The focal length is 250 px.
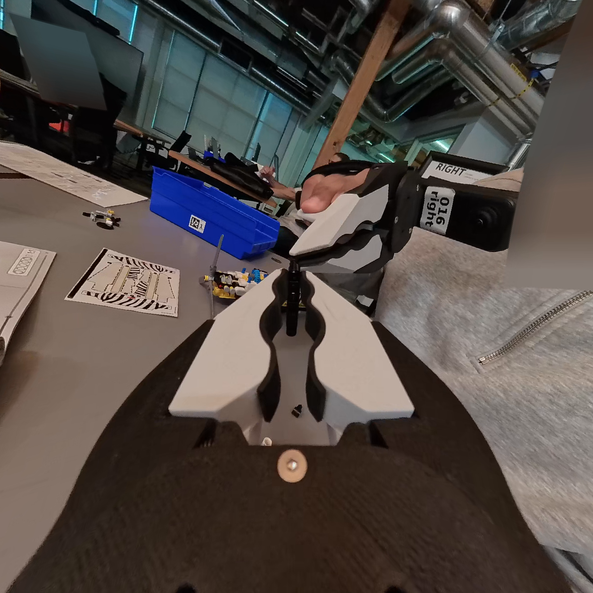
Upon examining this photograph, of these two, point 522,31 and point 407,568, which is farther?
point 522,31

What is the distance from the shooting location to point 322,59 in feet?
12.577

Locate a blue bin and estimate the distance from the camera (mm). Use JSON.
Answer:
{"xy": [212, 212], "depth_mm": 579}

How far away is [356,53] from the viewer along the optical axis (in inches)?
131.19

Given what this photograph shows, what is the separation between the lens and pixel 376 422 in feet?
0.204

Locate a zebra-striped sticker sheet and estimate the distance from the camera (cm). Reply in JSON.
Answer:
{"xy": [125, 282], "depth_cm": 32.0}

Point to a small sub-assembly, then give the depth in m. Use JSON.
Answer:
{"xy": [102, 218], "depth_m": 0.453}

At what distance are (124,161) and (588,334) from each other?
19.164 feet

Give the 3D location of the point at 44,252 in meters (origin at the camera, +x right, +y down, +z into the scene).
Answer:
(-0.298, -0.052, 0.295)

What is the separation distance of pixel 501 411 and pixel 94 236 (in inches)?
21.82

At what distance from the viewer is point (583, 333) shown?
194mm

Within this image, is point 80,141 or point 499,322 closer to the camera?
point 499,322

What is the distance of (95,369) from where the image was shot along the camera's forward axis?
0.201 metres

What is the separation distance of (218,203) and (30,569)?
60.1 cm

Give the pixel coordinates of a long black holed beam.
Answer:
(292, 301)

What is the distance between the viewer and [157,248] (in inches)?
17.77

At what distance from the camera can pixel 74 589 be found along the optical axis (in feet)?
0.120

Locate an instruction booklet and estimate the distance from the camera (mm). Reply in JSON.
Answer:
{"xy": [19, 288], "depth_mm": 230}

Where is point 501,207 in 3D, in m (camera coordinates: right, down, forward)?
(0.151, -0.065, 0.183)

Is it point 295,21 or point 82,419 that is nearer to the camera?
point 82,419

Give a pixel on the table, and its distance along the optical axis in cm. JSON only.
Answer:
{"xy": [80, 353], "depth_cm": 20.7}

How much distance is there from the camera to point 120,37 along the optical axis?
4.345m

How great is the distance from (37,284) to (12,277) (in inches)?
0.77
